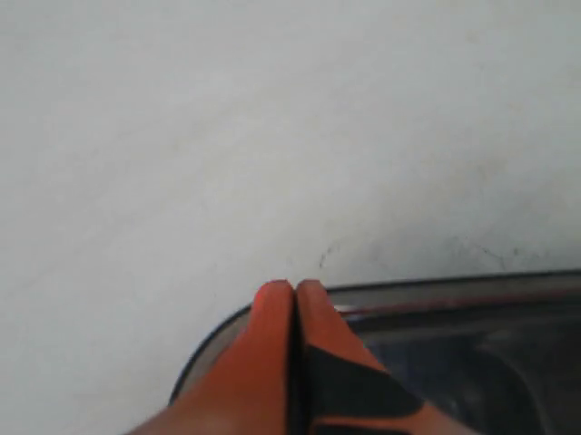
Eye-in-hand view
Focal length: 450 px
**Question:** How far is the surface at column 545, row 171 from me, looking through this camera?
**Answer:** 295 millimeters.

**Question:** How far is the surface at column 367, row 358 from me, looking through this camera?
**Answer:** 80 millimeters.

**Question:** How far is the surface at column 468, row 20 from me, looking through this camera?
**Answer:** 364 millimeters.

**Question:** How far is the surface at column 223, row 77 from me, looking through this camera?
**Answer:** 299 millimeters.

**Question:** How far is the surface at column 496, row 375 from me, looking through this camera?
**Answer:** 207 millimeters.

